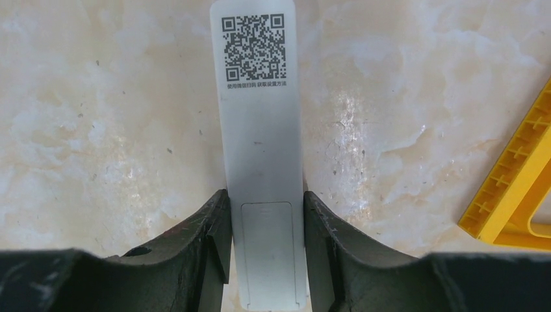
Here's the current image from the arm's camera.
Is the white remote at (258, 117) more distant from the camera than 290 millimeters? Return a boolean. False
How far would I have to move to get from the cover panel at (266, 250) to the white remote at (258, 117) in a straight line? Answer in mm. Measured in 3D, the distance from the cover panel at (266, 250) to the white remote at (258, 117) is 64 millimeters.
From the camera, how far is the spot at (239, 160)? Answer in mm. The camera is separated from the spot at (239, 160) by 126 millimeters.
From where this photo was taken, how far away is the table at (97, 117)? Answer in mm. The camera is separated from the table at (97, 117) by 144 millimeters.
